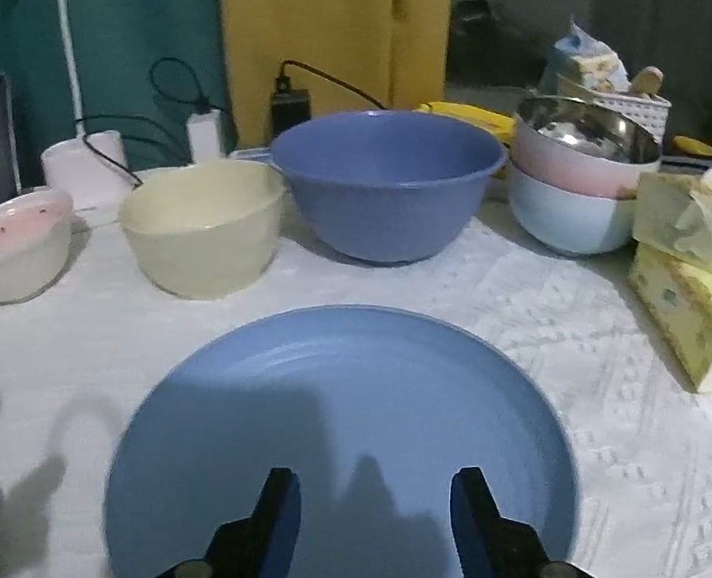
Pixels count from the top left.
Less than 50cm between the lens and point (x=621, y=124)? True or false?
true
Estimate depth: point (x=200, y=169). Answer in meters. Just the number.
0.364
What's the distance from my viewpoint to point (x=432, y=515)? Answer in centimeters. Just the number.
18.3
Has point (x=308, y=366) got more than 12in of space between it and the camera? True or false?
false
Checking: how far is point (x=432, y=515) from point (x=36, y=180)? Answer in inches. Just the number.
22.5
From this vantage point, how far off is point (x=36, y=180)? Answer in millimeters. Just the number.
496
